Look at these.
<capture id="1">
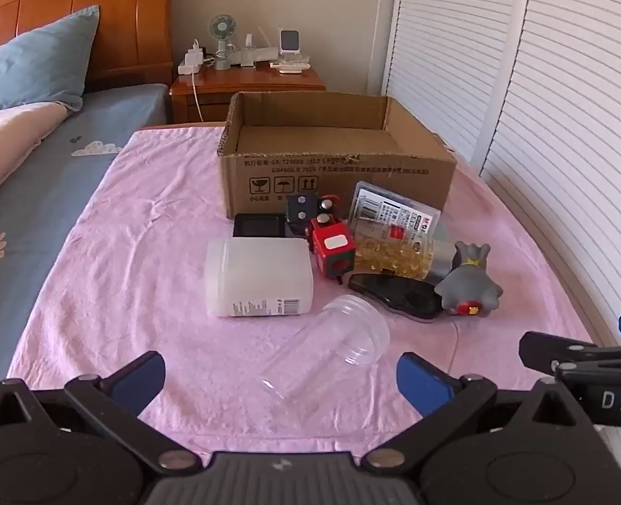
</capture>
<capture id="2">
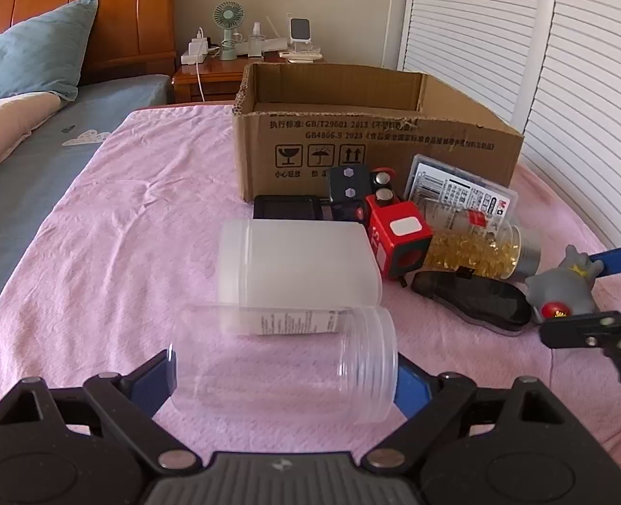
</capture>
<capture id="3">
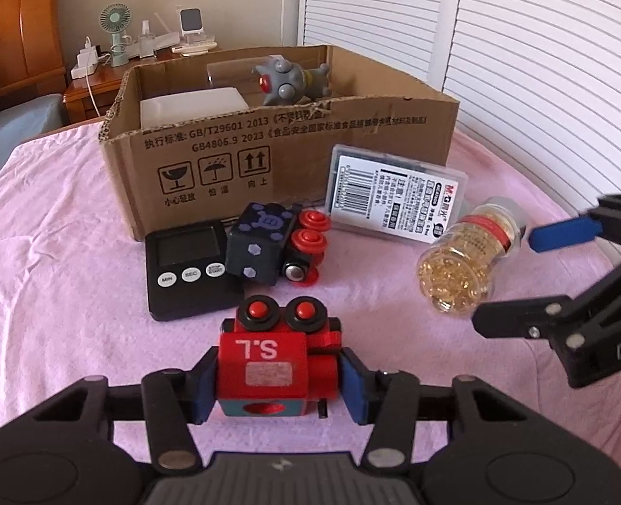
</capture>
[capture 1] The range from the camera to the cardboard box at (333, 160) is 34 centimetres.
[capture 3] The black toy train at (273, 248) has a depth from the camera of 18 centimetres.
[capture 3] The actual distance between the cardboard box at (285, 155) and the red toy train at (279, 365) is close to 14 centimetres.
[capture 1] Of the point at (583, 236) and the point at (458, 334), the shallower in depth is the point at (458, 334).
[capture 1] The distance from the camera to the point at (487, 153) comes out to 75 centimetres.
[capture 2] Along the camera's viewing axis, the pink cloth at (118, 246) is 24 centimetres out.
